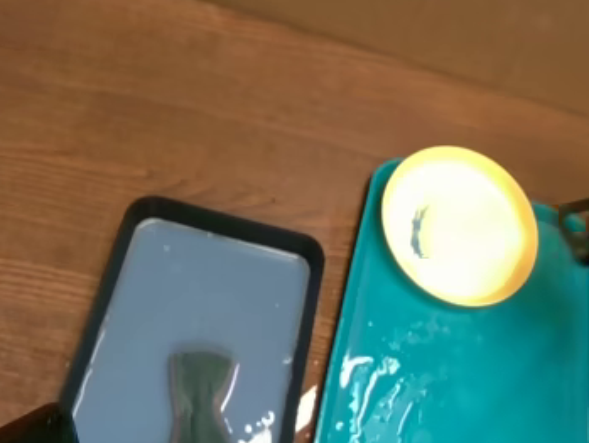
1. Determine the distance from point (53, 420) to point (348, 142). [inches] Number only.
22.5
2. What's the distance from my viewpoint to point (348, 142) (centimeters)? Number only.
63.8
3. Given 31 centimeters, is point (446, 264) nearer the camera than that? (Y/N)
N.
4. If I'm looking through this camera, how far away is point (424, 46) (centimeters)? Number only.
69.5
